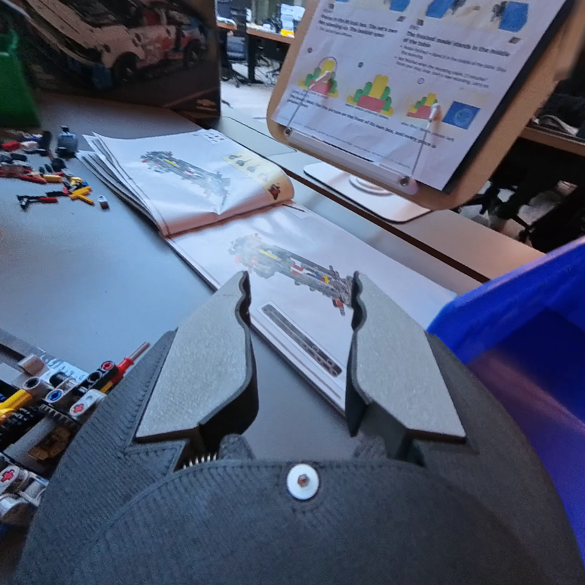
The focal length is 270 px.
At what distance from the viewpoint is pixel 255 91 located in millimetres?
4275

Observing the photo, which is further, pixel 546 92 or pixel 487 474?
pixel 546 92

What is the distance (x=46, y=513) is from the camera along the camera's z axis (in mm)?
49

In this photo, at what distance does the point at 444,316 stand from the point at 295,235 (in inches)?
9.08

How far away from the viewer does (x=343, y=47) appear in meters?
0.368

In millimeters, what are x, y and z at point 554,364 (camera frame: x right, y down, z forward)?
(243, 67, 236)

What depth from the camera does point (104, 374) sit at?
156mm

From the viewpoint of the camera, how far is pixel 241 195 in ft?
1.148

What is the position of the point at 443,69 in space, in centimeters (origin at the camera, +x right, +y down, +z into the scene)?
(17.6, -25.9, 31.0)

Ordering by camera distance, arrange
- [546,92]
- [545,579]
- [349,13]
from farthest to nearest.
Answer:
[349,13]
[546,92]
[545,579]

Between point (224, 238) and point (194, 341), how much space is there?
23.4cm

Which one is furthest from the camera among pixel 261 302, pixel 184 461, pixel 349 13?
pixel 349 13

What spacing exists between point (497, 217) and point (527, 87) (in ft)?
6.208

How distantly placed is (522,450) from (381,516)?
1.50 inches

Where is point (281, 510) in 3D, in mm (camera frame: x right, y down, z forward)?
(-2, 38, 45)

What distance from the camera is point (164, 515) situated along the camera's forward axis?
1.77 inches

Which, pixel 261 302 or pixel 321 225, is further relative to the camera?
pixel 321 225

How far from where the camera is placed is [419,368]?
0.077 meters

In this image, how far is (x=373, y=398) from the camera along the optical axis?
6.8 centimetres

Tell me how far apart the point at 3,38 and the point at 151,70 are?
23.5 centimetres

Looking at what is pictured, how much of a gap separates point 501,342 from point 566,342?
77 millimetres

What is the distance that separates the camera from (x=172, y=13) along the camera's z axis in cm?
56.4

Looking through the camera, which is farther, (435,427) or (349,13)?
(349,13)
